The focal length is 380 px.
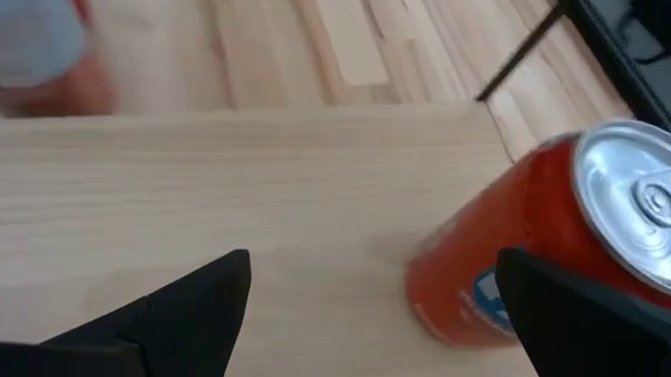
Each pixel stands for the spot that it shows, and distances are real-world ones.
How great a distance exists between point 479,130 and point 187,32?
0.250 meters

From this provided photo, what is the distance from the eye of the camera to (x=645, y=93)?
381mm

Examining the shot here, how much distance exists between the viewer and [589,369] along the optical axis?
0.070 m

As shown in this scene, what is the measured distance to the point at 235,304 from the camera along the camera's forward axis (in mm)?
93

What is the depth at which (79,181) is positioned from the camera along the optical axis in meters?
0.209

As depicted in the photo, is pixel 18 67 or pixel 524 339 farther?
pixel 18 67

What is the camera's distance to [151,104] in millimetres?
282

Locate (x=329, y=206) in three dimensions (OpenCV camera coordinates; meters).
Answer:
(-0.003, 0.011, 0.229)

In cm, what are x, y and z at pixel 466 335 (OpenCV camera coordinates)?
(6.1, 6.8, 17.1)

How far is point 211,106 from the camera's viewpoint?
29.1 cm

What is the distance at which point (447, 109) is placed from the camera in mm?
276

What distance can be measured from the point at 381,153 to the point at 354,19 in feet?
0.604

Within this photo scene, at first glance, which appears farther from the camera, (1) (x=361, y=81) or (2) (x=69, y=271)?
(1) (x=361, y=81)

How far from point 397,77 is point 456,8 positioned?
13.7 cm

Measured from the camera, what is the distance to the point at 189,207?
214mm

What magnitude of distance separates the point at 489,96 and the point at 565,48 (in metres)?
0.211

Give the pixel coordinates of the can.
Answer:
[557, 253]

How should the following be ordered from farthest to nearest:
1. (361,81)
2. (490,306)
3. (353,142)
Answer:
(361,81) → (353,142) → (490,306)
